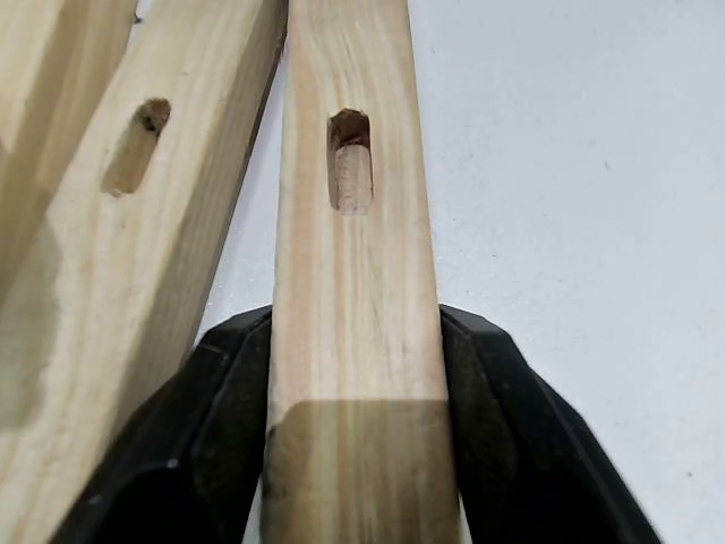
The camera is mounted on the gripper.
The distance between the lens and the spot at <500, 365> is 6.5cm.
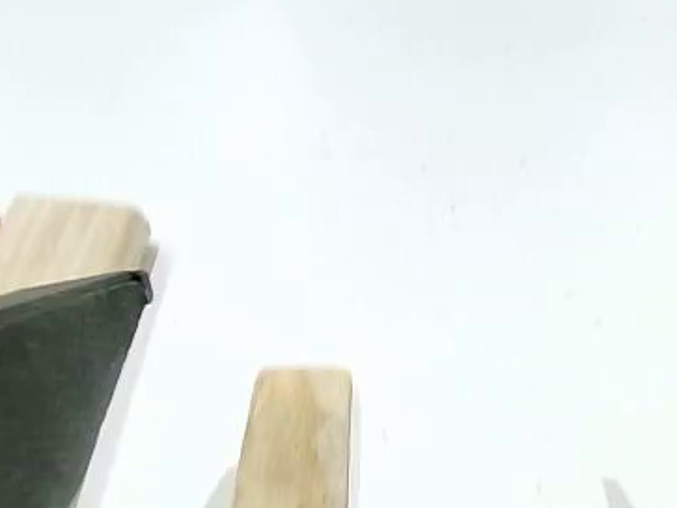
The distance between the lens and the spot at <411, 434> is 14.1cm.
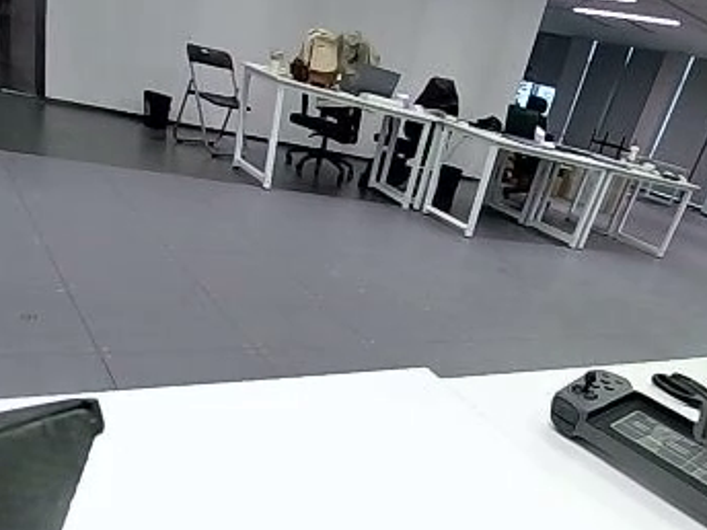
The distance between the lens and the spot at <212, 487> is 33.5cm.
